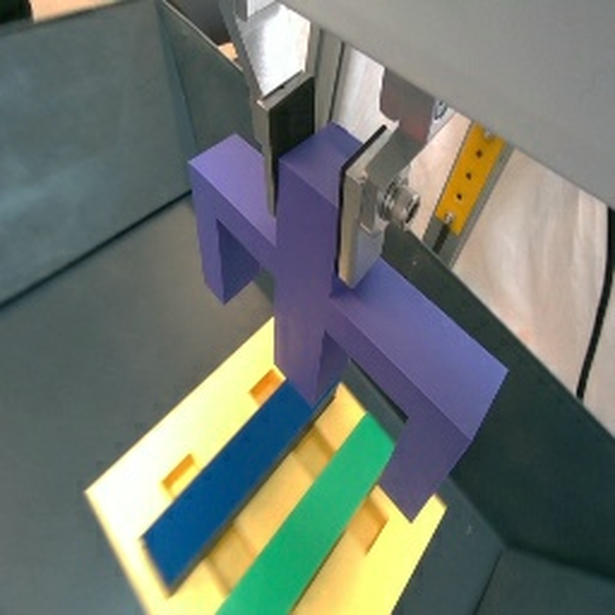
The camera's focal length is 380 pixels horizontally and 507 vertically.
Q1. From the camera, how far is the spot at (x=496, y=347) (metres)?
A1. 0.356m

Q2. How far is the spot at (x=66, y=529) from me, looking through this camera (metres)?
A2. 0.347m

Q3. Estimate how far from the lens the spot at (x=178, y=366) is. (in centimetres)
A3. 43.9cm

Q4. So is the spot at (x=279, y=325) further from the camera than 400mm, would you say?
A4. No

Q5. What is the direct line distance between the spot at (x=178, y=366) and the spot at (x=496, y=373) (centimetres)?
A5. 37.1cm

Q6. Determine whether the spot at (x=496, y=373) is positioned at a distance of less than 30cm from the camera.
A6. Yes

